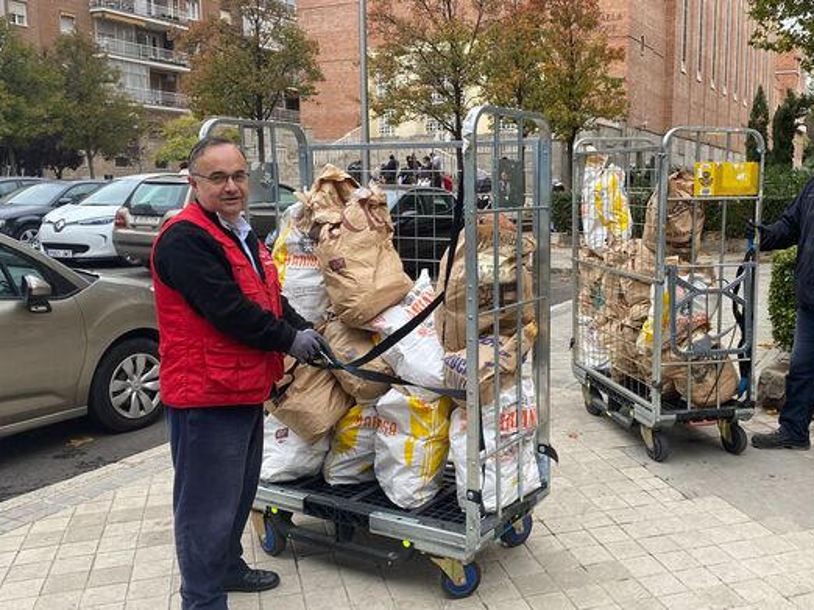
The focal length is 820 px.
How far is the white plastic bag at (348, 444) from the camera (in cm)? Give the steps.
Endpoints: (357, 403), (356, 484)
Actual span ≈ 36.4 cm
Span in the image = √((357 - 356)² + (484 - 403)²) = 81 px
Depth = focal length · actual span / span in the image = 820 · 36.4 / 81 = 368.5 cm
